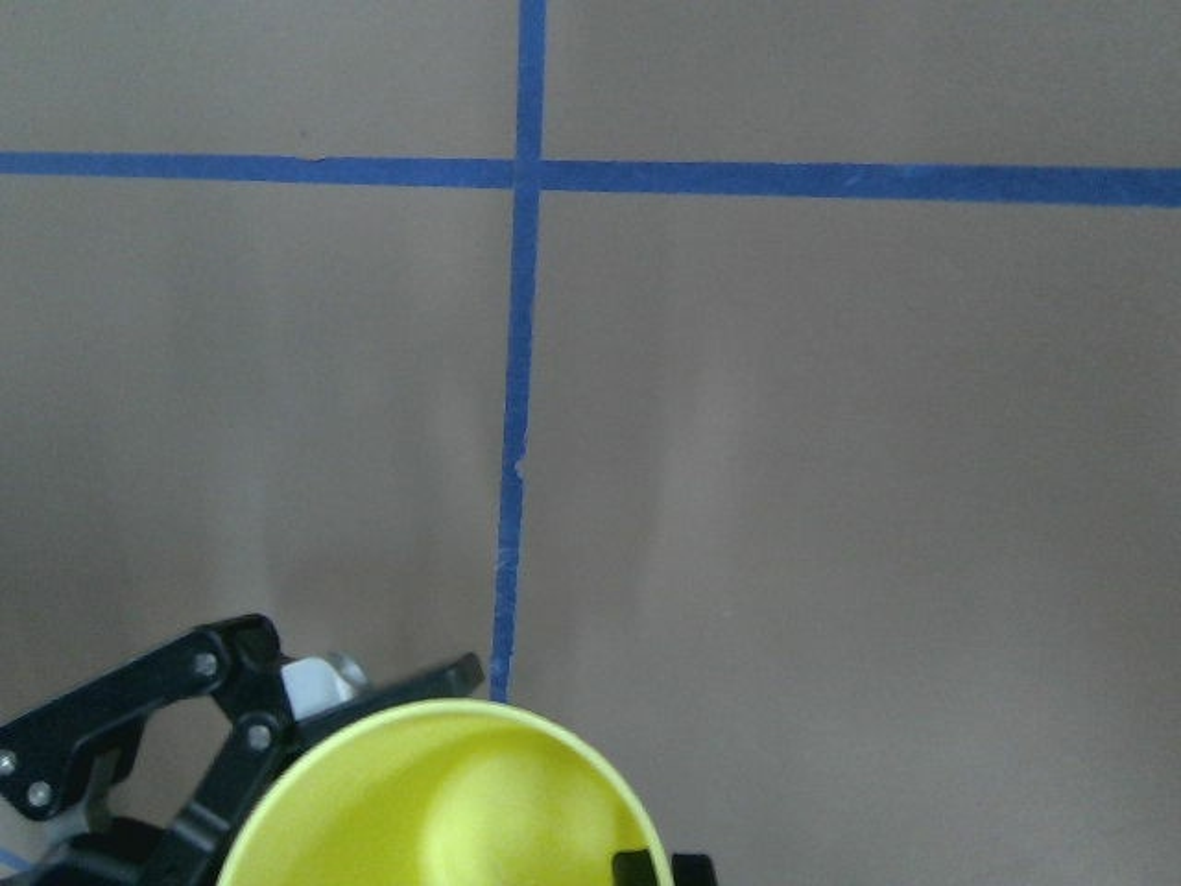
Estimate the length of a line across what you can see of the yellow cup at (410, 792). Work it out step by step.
Physical size ~ 6.9 cm
Edge pixels: (268, 792), (632, 792)
Apparent size = 632 - 268 = 364 px
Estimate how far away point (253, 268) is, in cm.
35.2
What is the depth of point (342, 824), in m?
0.178
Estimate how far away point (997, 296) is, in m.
0.244
